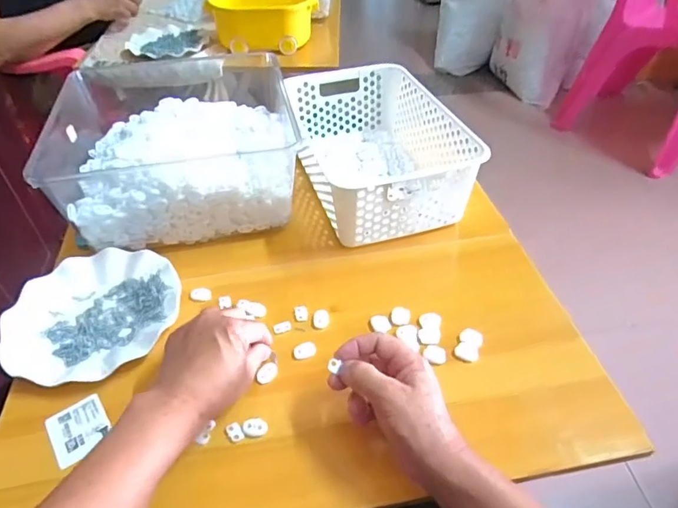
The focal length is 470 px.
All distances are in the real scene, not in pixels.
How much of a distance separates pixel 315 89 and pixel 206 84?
1.604ft

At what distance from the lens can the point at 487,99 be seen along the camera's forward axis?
6.787 ft

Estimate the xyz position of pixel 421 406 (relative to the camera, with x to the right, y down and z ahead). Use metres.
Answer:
(0.064, 0.119, 0.369)

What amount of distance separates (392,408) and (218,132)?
0.435m

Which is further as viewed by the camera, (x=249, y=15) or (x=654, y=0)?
(x=654, y=0)

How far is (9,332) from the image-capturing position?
508mm

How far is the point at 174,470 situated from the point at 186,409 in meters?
0.077

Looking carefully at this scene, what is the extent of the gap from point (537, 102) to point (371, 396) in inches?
74.37

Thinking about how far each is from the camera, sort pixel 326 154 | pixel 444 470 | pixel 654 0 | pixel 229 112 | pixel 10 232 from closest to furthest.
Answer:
pixel 444 470 < pixel 229 112 < pixel 326 154 < pixel 10 232 < pixel 654 0

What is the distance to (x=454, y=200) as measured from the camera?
611 millimetres

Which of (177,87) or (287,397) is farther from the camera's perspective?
(177,87)

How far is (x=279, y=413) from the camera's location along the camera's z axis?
0.457m

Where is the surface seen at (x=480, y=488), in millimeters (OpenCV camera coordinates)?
(102, 169, 340)

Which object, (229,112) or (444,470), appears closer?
(444,470)

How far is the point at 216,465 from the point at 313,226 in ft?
1.087

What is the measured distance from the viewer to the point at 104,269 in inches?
22.87

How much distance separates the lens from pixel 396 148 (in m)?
0.776

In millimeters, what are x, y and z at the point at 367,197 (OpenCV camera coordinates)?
(34, -67, 552)

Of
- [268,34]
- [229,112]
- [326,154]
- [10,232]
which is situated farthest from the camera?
[268,34]

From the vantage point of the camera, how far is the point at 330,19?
1.261 metres

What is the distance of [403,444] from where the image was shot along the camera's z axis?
36.4 cm

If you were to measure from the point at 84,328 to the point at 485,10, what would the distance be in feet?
6.513

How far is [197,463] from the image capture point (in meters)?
0.423
